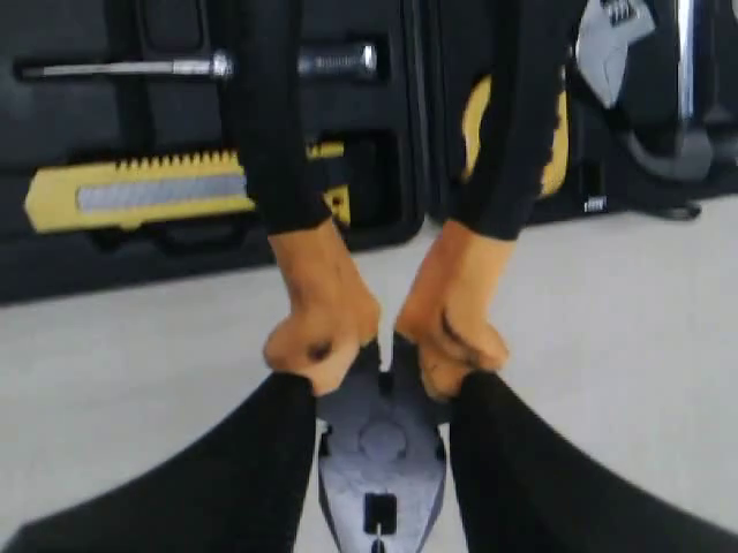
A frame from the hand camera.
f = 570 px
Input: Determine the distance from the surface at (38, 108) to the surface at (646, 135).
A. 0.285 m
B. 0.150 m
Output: A
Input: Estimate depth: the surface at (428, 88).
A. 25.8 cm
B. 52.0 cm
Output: A
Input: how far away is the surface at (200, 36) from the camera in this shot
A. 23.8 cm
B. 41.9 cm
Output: A
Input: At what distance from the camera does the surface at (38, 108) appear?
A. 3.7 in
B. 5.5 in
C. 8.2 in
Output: C
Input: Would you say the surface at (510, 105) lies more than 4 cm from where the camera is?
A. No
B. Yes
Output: B
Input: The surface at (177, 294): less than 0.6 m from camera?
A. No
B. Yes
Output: B
